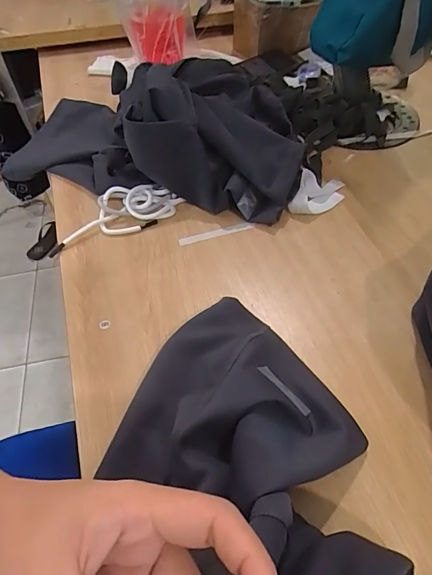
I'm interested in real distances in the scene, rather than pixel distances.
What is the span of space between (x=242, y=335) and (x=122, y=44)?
2.564 feet

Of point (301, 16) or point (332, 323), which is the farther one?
point (301, 16)

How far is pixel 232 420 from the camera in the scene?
30.6 centimetres

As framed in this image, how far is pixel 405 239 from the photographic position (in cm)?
47.2

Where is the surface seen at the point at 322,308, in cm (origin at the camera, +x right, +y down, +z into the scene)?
(11.2, 2.2, 42.3)

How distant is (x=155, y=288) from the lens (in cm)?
45.0

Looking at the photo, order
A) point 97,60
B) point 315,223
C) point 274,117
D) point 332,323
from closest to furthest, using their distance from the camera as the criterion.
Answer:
point 332,323
point 315,223
point 274,117
point 97,60

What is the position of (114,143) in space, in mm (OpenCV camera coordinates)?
(-150, -213, 596)

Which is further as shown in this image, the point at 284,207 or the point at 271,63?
the point at 271,63

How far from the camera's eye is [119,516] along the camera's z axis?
16.3 centimetres

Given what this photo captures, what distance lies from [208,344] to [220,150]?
0.259m

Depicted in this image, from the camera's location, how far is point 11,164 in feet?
2.066

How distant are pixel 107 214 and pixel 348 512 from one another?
0.417 m

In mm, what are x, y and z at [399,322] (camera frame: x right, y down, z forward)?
(184, 35, 403)

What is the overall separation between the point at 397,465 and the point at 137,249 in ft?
1.151

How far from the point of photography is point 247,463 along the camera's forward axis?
0.905ft

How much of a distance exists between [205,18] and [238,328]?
79.7 centimetres

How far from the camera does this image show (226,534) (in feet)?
0.509

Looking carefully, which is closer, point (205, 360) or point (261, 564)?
point (261, 564)

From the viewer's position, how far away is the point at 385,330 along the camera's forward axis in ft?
1.312

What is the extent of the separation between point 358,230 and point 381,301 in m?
0.113

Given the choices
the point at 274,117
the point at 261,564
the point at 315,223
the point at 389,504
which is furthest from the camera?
the point at 274,117

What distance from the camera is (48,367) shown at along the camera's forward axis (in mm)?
1271
